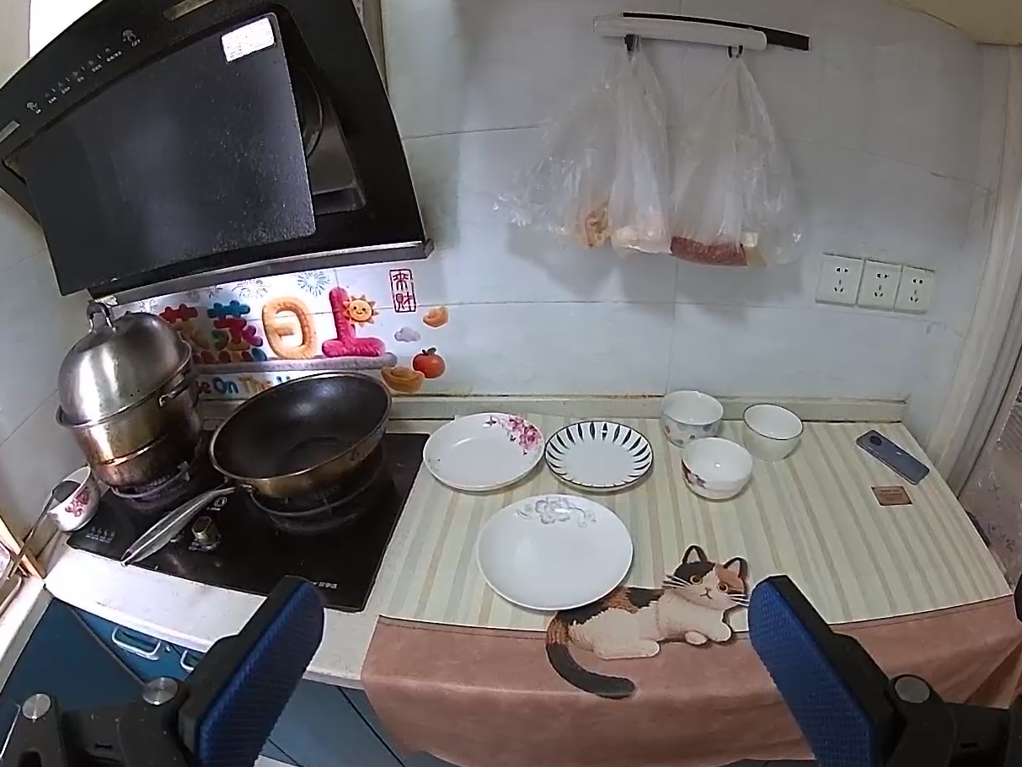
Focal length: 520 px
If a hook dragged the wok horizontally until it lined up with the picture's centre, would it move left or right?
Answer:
Right.
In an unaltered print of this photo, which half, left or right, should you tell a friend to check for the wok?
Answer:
Left.
